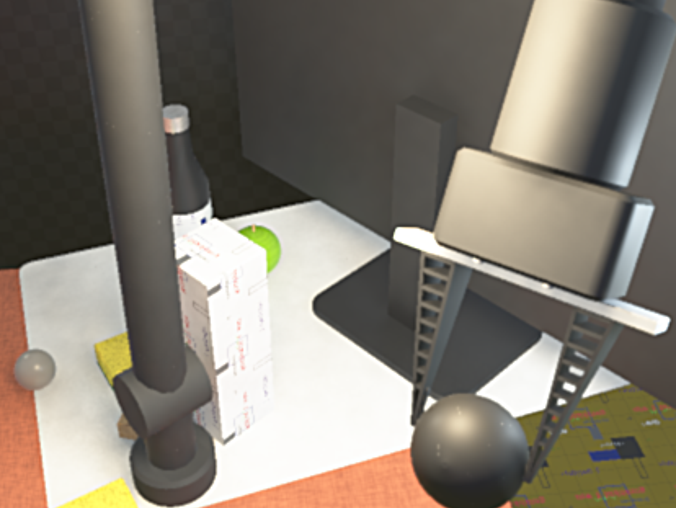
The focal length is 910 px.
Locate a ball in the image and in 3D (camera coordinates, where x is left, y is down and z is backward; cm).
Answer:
(469,453), at (-5.9, 9.0, -43.1)

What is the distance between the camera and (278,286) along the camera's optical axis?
1092mm

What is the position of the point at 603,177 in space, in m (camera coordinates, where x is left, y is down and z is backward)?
(-0.115, -0.034, -0.405)

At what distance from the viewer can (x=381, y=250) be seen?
1.147m

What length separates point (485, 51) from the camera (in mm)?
799

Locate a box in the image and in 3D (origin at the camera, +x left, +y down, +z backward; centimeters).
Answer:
[227,325], at (9.9, 6.4, -82.1)

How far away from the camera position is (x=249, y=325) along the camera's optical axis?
84.5 cm

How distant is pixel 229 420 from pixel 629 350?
1.227 ft

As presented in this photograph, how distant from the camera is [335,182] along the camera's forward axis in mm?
1044

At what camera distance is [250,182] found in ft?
4.752

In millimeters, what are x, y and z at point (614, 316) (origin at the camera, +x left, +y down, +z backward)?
(-120, 26, -411)

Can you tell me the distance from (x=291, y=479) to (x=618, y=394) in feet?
4.408

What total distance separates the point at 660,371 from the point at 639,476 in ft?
3.769

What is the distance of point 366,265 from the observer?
110.8 centimetres

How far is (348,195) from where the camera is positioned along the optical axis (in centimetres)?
103.7

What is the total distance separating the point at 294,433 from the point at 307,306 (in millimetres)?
188
